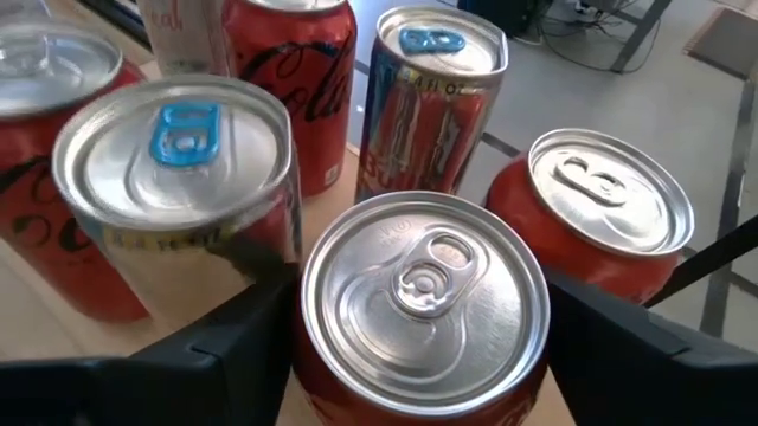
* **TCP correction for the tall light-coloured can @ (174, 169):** Left by 5.8 cm, up by 3.5 cm
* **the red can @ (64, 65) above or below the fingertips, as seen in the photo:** Above
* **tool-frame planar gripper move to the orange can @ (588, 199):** Right by 5.2 cm, up by 1.9 cm
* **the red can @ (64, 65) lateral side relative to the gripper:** Left
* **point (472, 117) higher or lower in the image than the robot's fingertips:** Higher
